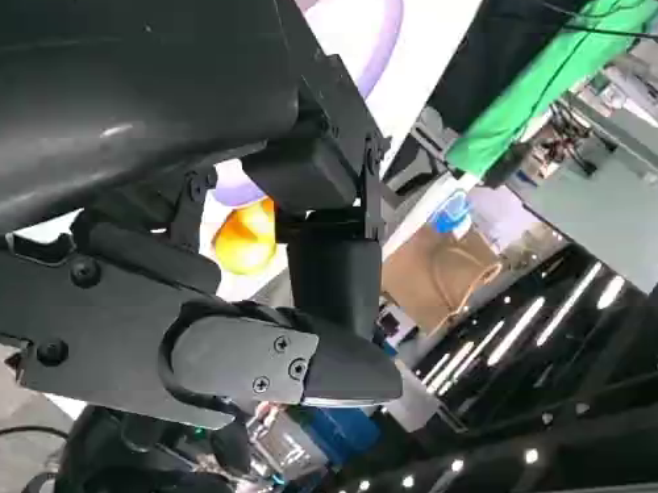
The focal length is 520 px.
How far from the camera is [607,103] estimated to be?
1.481 m

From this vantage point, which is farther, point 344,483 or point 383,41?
point 344,483

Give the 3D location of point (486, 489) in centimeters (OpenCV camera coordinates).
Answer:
(128.7, 200.7, 420.7)

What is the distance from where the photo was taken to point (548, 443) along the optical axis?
376.7cm

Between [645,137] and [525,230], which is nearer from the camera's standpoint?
[645,137]

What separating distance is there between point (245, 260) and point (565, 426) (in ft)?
12.898

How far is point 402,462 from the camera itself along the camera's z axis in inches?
218.38

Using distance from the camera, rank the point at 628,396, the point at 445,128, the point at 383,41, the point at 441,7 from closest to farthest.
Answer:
the point at 383,41 < the point at 441,7 < the point at 445,128 < the point at 628,396

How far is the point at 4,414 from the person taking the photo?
6.576 ft

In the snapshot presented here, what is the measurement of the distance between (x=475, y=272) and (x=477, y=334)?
4.602m

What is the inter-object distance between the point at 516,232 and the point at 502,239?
7.33 inches

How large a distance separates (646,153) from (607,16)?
0.722m

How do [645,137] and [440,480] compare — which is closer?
[645,137]

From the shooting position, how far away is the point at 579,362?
4.307 metres

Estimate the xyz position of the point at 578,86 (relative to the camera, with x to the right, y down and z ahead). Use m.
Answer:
(0.674, -0.436, 1.441)

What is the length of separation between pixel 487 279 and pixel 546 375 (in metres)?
3.608

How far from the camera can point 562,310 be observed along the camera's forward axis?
4925 mm

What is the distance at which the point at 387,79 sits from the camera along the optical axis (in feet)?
1.800

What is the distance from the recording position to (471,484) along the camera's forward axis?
4346 mm

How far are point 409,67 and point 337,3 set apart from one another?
242mm

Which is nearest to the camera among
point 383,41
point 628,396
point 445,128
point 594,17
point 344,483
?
point 383,41

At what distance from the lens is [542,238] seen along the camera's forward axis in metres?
5.646

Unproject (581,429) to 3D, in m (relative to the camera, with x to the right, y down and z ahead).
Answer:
(1.749, 1.280, 3.606)
